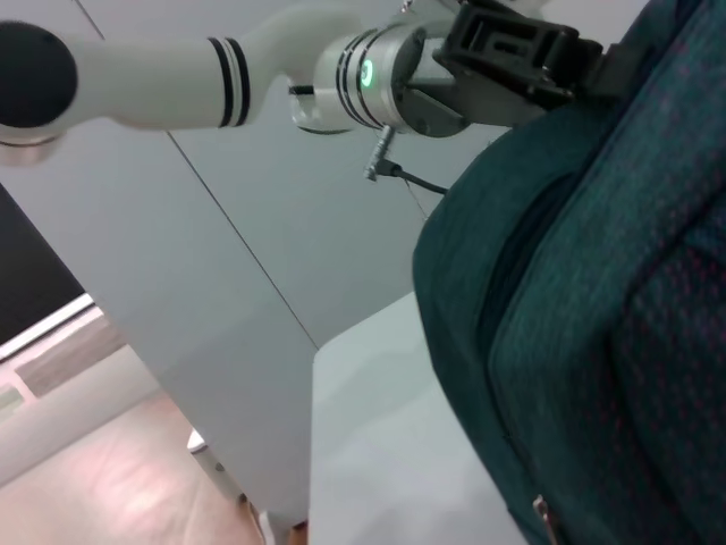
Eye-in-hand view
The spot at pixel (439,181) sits 56.0 inches from the camera.
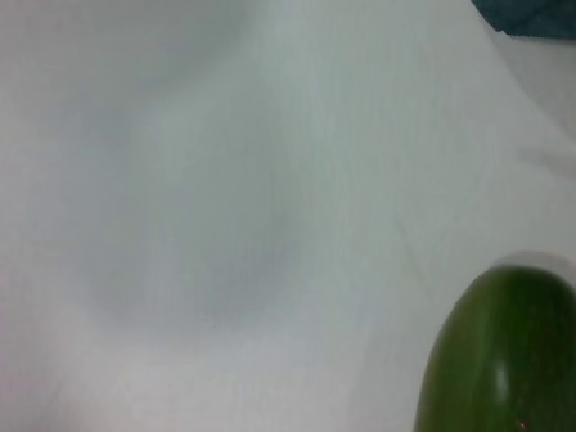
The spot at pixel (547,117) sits 8.2 inches from the camera.
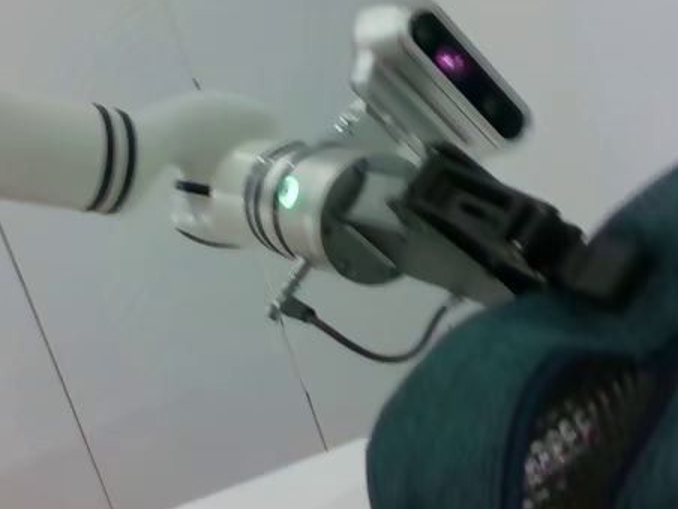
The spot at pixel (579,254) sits 10.6 inches from the camera.
